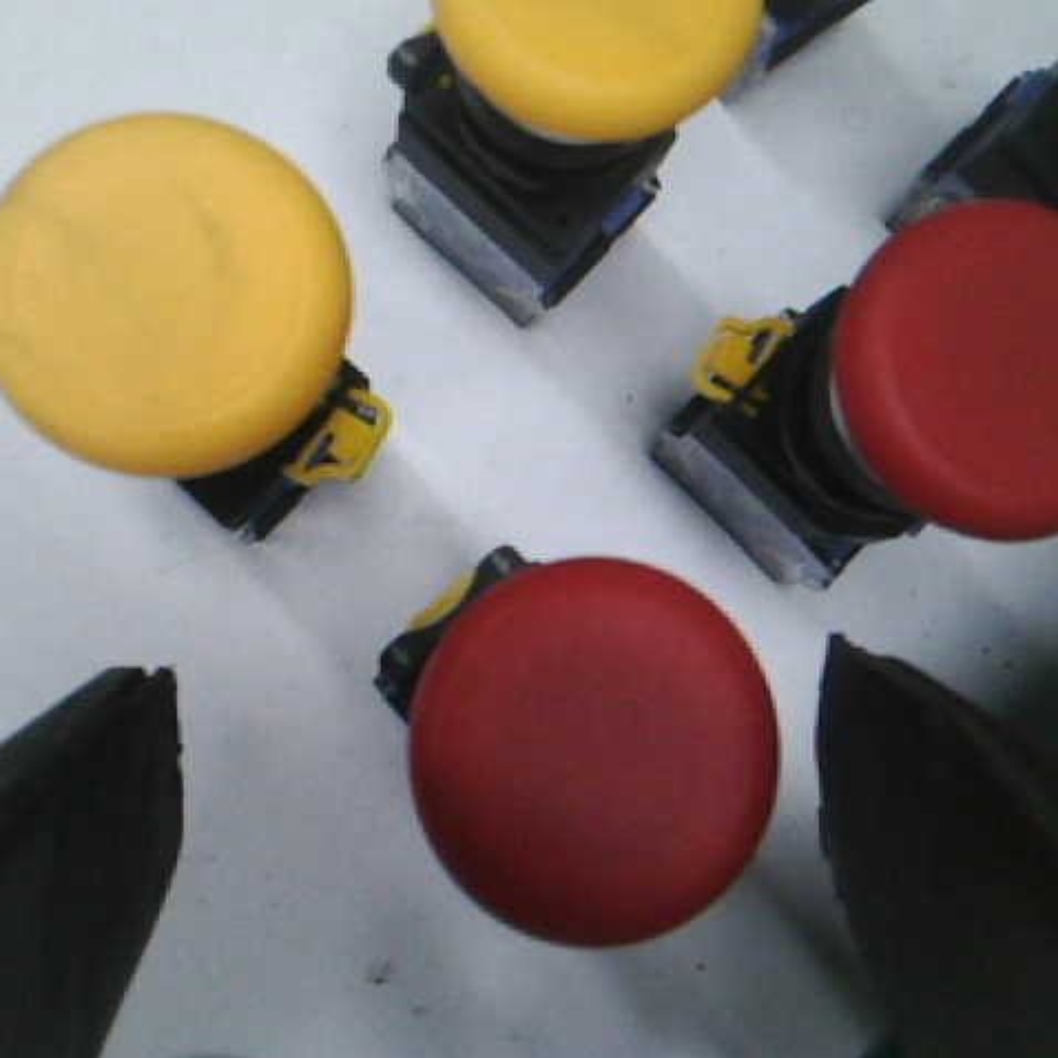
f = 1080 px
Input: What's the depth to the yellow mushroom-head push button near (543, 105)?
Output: 11.9 centimeters
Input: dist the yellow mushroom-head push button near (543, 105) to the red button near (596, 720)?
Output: 6.6 centimeters
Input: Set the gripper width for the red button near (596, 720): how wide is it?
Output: 3.7 centimeters
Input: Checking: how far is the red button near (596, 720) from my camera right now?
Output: 10.9 centimeters
